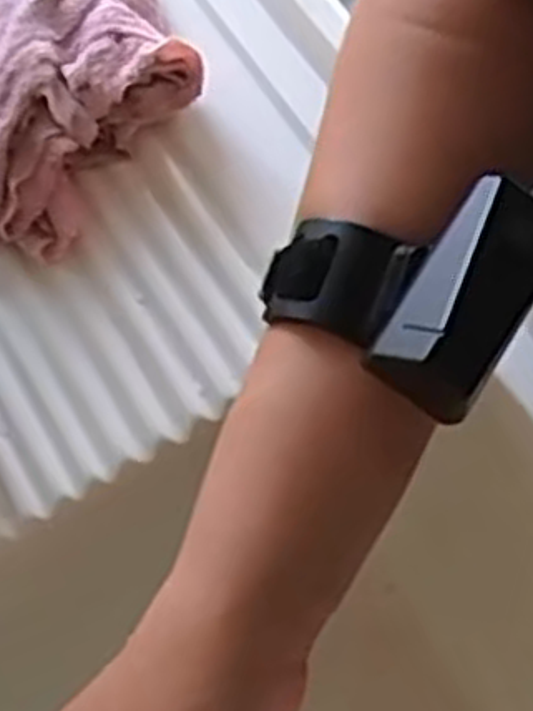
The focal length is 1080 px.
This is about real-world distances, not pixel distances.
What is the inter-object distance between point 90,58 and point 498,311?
0.836 ft

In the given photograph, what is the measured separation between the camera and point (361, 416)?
338 mm

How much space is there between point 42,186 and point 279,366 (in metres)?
0.188

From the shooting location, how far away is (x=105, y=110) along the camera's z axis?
1.570 ft

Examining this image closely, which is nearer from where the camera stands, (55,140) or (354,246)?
(354,246)

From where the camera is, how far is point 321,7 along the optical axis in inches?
20.54

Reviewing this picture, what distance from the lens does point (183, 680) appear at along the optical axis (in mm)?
311

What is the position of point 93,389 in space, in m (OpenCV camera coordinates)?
(-0.075, 0.015, 0.467)

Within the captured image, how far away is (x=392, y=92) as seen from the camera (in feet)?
1.125

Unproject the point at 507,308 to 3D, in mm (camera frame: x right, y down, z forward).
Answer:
(68, -14, 308)

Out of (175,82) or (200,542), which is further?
(175,82)

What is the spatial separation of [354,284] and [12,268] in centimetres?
20.3

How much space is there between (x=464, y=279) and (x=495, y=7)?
9.8 cm

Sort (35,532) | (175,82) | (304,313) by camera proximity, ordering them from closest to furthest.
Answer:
(304,313)
(35,532)
(175,82)

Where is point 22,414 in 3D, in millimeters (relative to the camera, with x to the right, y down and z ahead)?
(-104, 25, 460)

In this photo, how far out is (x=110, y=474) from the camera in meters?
0.451

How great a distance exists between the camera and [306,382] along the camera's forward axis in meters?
0.331

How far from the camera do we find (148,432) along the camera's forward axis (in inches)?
18.05

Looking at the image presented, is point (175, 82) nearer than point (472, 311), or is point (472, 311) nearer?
point (472, 311)

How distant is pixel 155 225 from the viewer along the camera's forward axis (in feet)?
1.637

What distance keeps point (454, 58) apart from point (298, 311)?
9.4 cm

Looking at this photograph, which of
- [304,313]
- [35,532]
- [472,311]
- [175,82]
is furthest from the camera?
[175,82]
